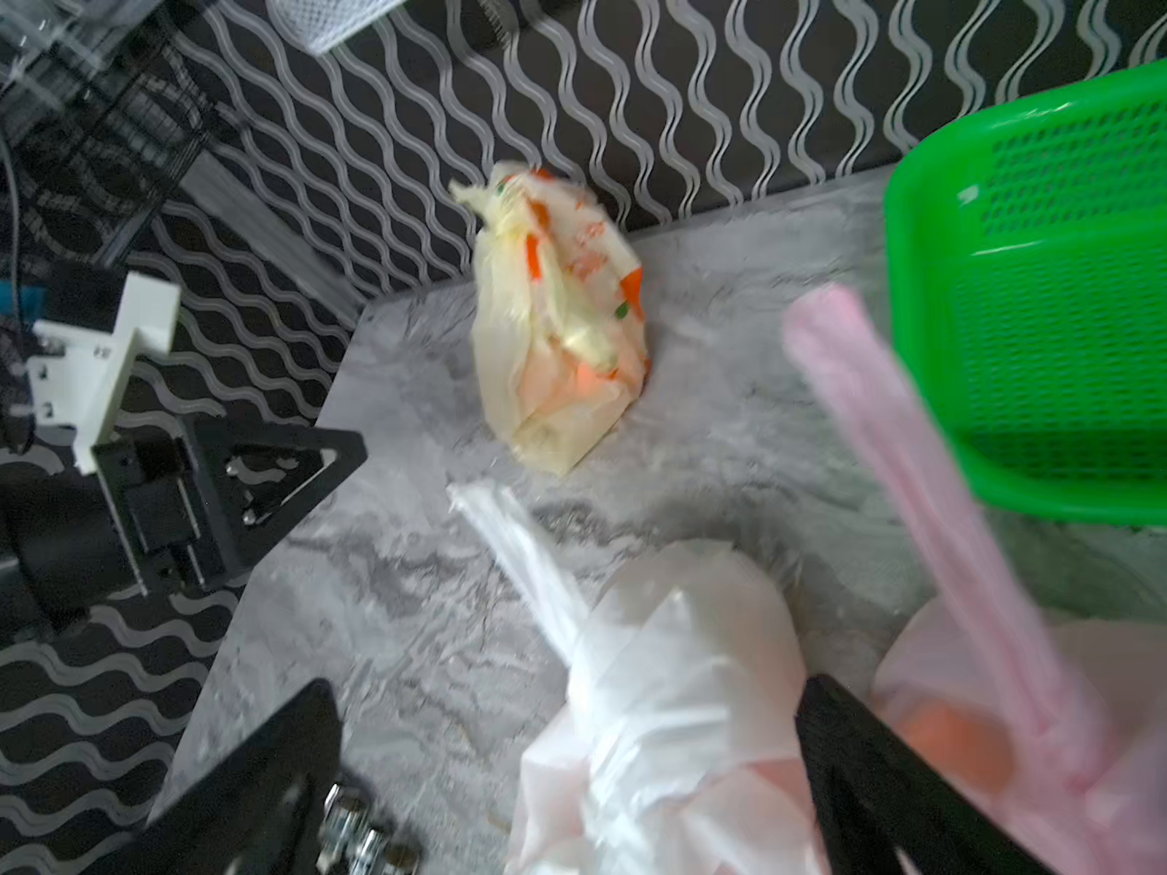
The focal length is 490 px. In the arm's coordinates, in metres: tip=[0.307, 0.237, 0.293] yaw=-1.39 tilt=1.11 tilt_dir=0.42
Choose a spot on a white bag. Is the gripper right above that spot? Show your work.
White bag: at (665, 785)
Spot straight below the gripper: (772, 760)
Error right in the image ≈ -0.028 m
Error up in the image ≈ -0.012 m
Image right, in the arm's axes = (cos(yaw), sin(yaw)) = (cos(-1.39), sin(-1.39)) = (0.180, -0.984)
Image up, in the arm's axes = (-sin(yaw), cos(yaw)) = (0.984, 0.180)
Move = error right * image right + error up * image up = -0.028 * (0.180, -0.984) + (-0.012) * (0.984, 0.180) = (-0.017, 0.025) m
Target = tip + move = (0.307, 0.237) + (-0.017, 0.025) = (0.290, 0.262) m
Distance to move = sqrt((-0.017)^2 + 0.025^2) = 0.030 m
Lined up (within 0.02 m)? 0.030 >= 0.02, so no
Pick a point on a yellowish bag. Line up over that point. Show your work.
Yellowish bag: at (559, 323)
Spot straight below the gripper: (772, 760)
Error right in the image ≈ -0.091 m
Error up in the image ≈ 0.276 m
Image right, in the arm's axes = (cos(yaw), sin(yaw)) = (cos(-1.39), sin(-1.39)) = (0.180, -0.984)
Image up, in the arm's axes = (-sin(yaw), cos(yaw)) = (0.984, 0.180)
Move = error right * image right + error up * image up = -0.091 * (0.180, -0.984) + 0.276 * (0.984, 0.180) = (0.255, 0.139) m
Target = tip + move = (0.307, 0.237) + (0.255, 0.139) = (0.562, 0.376) m
Distance to move = sqrt(0.255^2 + 0.139^2) = 0.290 m
Lined up already (within 0.02 m)? 0.290 >= 0.02, so no
